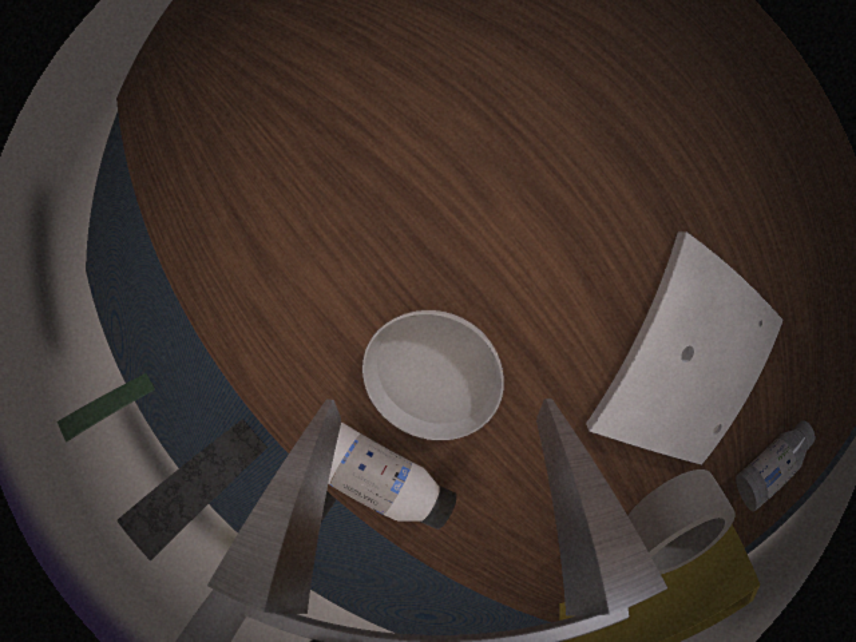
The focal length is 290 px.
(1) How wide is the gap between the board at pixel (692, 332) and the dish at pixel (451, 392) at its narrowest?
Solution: 2.4 inches
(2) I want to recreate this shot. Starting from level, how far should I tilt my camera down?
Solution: 69°
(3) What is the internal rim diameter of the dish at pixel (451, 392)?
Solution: 3.0 inches
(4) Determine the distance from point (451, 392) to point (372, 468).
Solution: 2.7 inches
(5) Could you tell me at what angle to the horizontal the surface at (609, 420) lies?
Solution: 0°
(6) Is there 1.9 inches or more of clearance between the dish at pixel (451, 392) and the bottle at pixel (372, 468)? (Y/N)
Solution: N
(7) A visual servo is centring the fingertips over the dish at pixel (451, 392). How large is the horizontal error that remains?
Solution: 0.4 inches
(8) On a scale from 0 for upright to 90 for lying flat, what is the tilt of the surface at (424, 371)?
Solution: 90°
